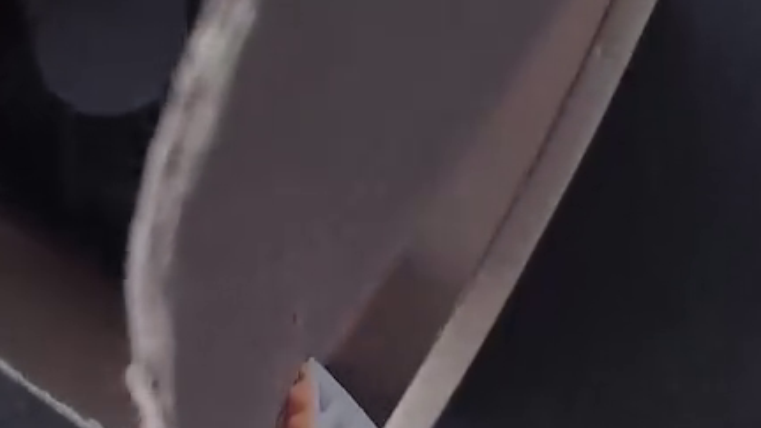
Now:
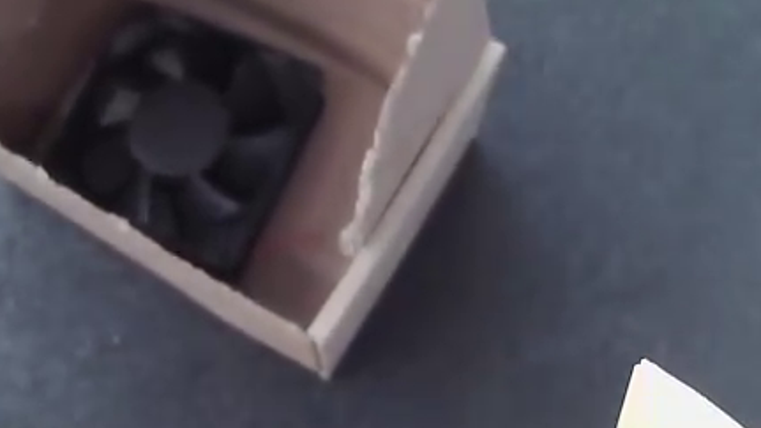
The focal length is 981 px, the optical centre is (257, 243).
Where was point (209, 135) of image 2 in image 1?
[165, 39]
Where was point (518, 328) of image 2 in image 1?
[741, 345]
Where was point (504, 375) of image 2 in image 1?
out of view
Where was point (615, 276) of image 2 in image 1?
out of view
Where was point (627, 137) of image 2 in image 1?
out of view
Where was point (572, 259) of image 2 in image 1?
out of view
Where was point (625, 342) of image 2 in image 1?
out of view
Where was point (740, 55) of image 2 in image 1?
out of view
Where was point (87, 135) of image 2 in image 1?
out of view
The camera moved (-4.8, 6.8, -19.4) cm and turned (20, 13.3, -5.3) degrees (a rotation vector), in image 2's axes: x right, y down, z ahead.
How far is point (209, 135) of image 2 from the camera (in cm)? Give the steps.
Match in image 1: (165, 39)
Lens distortion: small
Corrected for the turn = (165, 39) rotated by (-20, -13.3, 5.3) degrees = (-69, 366)
Parallax in x = -69 - 209 = -278 px
Pixels from centre = -69 - 257 = -326 px
Depth = (focal length × move right - pixels from centre × move ahead) / parallax = (981 × (-4.8) - (-326) × (-19.4)) / (-278) = (-4708.8 - 6324.4) / (-278) = -11033.2 / (-278) = 39.7 cm
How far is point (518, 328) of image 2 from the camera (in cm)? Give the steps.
Match in image 1: (741, 345)
Lens distortion: too large to triangulate
Estimated depth ≈ 39.4 cm
